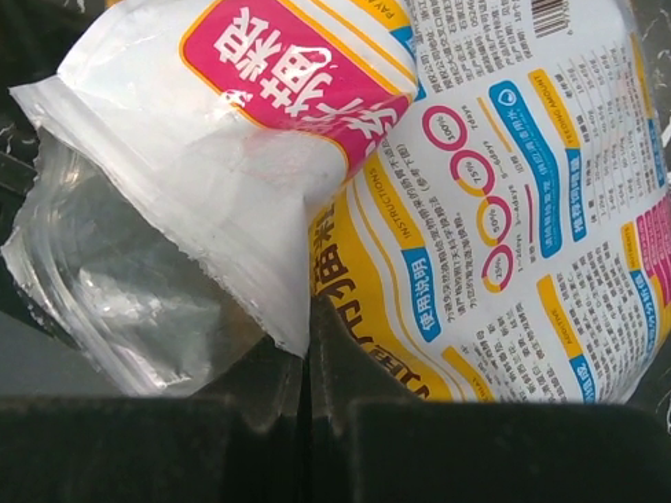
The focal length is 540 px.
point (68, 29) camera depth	282 mm
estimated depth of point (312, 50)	139 mm
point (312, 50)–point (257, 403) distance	97 mm
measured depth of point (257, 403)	77 mm
